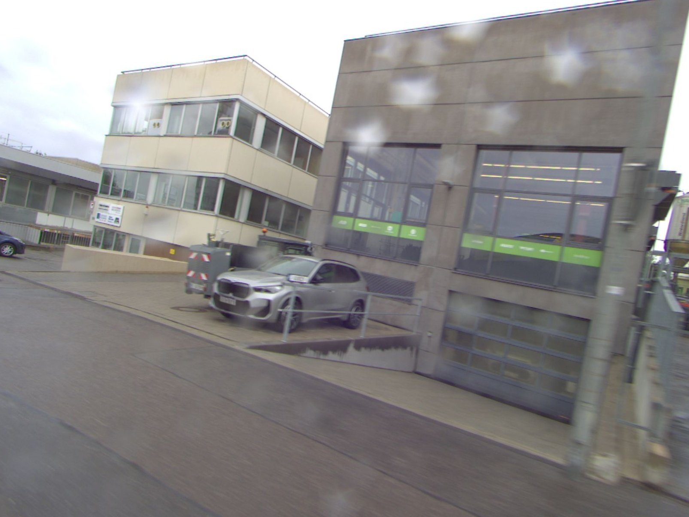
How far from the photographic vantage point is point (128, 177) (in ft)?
81.0

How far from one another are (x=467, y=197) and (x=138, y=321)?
9.03 meters

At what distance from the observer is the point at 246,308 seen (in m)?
8.37

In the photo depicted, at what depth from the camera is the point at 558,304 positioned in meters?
10.5

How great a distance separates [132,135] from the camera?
2247 centimetres

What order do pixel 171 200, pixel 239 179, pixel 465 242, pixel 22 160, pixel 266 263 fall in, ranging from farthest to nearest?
pixel 22 160, pixel 171 200, pixel 239 179, pixel 465 242, pixel 266 263

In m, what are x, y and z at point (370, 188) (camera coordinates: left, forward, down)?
(-2.01, 33.13, -5.23)

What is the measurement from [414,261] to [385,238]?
1.25m

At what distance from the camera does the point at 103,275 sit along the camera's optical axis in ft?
46.3

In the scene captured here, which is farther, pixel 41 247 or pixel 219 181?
pixel 41 247

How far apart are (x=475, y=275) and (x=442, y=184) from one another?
283cm

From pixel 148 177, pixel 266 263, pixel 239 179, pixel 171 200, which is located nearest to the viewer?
pixel 266 263

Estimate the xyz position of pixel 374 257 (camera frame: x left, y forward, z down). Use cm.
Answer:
(-99, 1354, -2)

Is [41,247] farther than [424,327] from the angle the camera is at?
Yes

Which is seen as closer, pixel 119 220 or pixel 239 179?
pixel 239 179

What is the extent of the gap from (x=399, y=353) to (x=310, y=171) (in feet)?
48.3

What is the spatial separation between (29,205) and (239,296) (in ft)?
104

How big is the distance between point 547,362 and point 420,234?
195 inches

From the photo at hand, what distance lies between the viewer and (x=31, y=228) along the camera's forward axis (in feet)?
104

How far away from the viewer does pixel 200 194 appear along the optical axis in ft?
75.3

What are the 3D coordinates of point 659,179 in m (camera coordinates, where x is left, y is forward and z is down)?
(-2.47, 3.25, -0.60)

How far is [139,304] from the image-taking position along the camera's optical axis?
9.79 m

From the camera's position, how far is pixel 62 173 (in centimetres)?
3315
